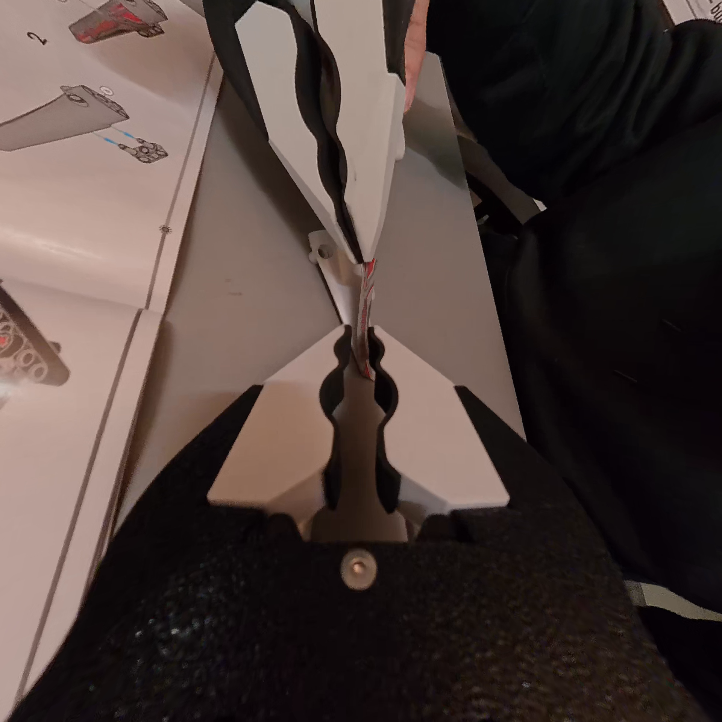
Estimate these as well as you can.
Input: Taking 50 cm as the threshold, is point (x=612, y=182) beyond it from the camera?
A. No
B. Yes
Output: A
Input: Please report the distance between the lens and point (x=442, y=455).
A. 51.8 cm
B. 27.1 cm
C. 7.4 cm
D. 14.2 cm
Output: C
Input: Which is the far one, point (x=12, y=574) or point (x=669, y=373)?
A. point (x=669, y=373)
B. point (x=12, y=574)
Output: A
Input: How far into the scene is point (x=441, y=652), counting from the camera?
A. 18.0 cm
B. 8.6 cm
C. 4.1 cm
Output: C
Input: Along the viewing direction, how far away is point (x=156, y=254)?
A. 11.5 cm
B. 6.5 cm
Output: A
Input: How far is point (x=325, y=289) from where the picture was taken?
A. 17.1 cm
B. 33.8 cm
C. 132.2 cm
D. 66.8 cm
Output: A
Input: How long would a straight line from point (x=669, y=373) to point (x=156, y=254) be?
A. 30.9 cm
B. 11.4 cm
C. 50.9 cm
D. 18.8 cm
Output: A
